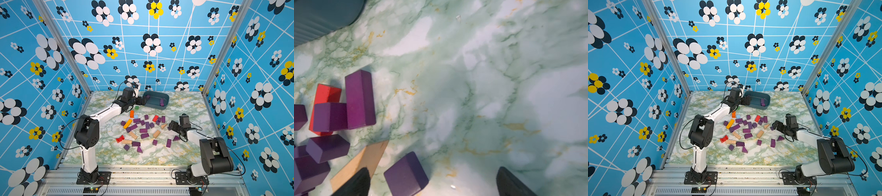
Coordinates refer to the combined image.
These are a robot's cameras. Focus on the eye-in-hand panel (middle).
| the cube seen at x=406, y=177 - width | 3.4cm. |
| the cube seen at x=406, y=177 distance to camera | 11.1cm. |
